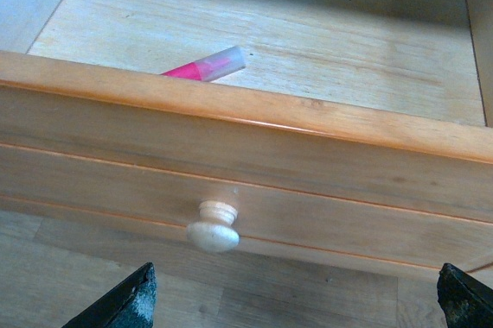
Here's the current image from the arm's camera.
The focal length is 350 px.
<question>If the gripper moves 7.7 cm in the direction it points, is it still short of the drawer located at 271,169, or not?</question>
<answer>No.</answer>
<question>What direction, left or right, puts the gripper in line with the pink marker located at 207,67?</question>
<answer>Left.</answer>
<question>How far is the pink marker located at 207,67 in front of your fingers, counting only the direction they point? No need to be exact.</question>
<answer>7 in.</answer>
